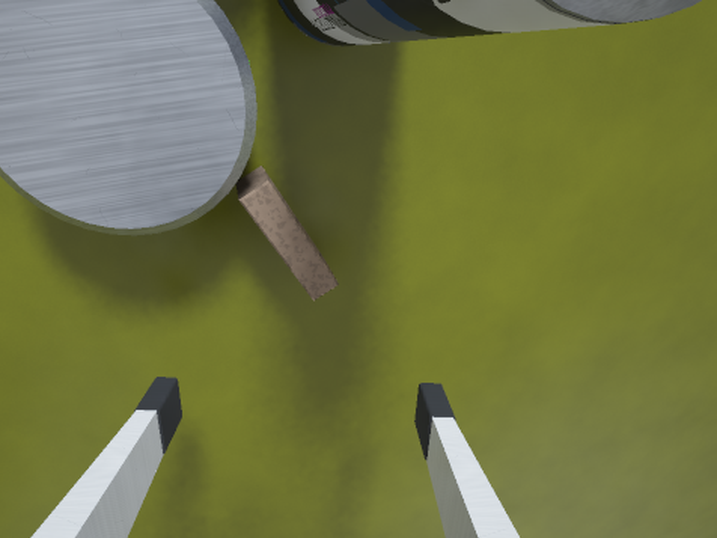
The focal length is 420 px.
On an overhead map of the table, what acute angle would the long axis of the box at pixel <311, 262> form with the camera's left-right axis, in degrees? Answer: 62
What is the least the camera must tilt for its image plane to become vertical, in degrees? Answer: 58
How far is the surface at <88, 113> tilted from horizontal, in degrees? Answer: 0
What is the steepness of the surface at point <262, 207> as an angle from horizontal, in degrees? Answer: 0
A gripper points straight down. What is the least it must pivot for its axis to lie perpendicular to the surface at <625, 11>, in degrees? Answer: 45
